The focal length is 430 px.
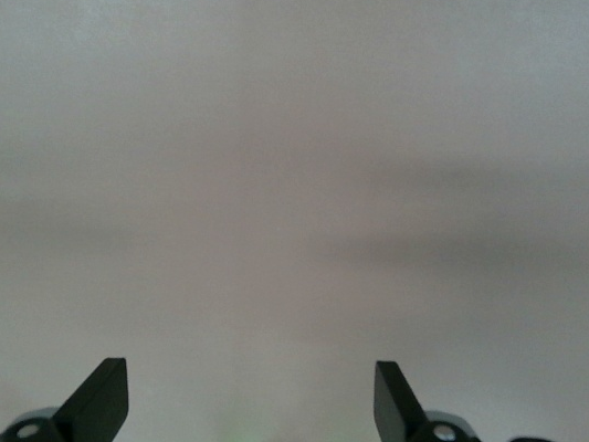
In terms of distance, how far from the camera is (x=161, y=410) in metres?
0.636

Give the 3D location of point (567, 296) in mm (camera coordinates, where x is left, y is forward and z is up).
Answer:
(-362, 573, -100)

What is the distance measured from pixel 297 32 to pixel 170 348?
1.461 feet

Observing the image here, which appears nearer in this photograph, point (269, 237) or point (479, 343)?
point (269, 237)

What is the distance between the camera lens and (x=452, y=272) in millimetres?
560

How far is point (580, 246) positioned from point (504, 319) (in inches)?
5.26

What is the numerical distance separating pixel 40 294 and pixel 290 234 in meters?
0.349

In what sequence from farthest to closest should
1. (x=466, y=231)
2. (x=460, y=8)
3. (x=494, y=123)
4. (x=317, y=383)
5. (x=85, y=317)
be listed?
(x=317, y=383) > (x=85, y=317) > (x=466, y=231) > (x=494, y=123) > (x=460, y=8)

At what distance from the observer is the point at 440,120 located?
19.47 inches

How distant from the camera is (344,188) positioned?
0.521 metres

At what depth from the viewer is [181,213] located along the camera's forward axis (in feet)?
1.740

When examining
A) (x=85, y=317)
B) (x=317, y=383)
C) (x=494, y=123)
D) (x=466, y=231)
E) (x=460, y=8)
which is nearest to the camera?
(x=460, y=8)

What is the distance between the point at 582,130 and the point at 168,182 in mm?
492

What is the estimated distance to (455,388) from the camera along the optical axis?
0.624 metres

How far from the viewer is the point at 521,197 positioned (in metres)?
0.527

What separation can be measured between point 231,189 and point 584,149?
42.1 centimetres

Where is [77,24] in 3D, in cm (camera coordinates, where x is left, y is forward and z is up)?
(23.7, 45.5, 21.5)

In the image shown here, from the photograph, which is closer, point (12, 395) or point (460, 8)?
point (460, 8)

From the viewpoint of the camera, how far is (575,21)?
1.510 ft

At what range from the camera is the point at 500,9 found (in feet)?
1.494

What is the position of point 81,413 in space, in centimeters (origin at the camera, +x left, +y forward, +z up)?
(5.8, 11.4, -5.2)

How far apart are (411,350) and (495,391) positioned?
0.480 ft
